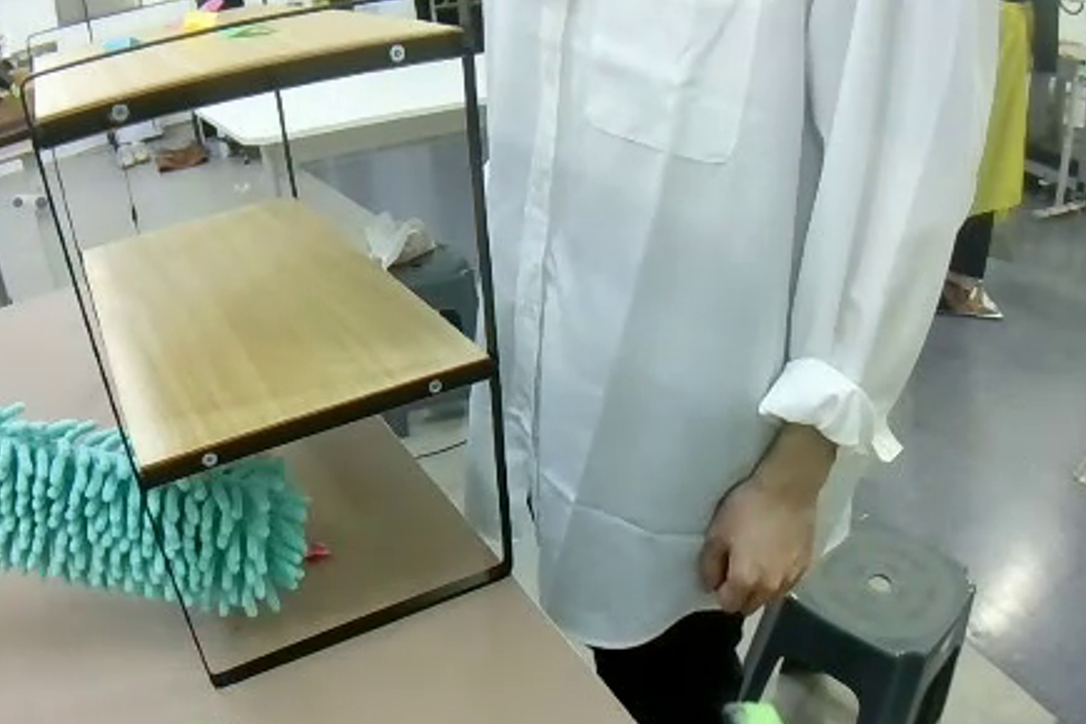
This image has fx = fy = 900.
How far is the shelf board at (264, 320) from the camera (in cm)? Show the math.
Real size ~ 19.6 cm
Opposite edges: (111, 371), (393, 279)
Size in the image = sqrt((393 - 111)**2 + (371 - 279)**2) = 297 px
Depth = focal length * real size / size in the image = 900 * 19.6 / 297 = 59.4 cm
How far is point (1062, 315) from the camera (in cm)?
252.5
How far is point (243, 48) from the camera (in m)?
0.40
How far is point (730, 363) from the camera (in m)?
0.60
